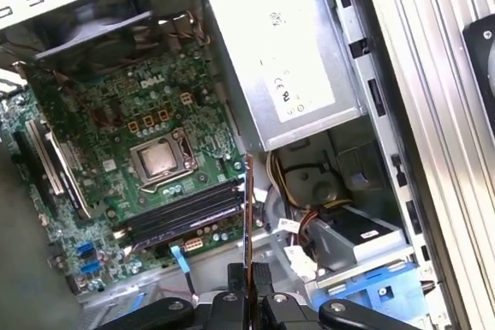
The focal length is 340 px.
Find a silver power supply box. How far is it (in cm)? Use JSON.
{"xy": [283, 60], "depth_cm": 24.2}
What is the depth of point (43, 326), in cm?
33.1
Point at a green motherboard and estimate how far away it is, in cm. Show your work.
Location: (141, 135)
Edge pixels: (29, 192), (225, 115)
Size in the image = sqrt((225 - 29)^2 + (192 - 115)^2) = 211 px
Physical size ≈ 24.3 cm
Depth = focal length * physical size / size in the image = 340 * 24.3 / 211 = 39.2 cm
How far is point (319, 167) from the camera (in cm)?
40.4
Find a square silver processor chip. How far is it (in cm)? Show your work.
Location: (163, 160)
Edge pixels: (136, 172), (190, 149)
Size in the image = sqrt((190 - 136)^2 + (172 - 149)^2) = 59 px
Physical size ≈ 6.6 cm
Depth = focal length * physical size / size in the image = 340 * 6.6 / 59 = 38.0 cm
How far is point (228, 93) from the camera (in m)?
0.376
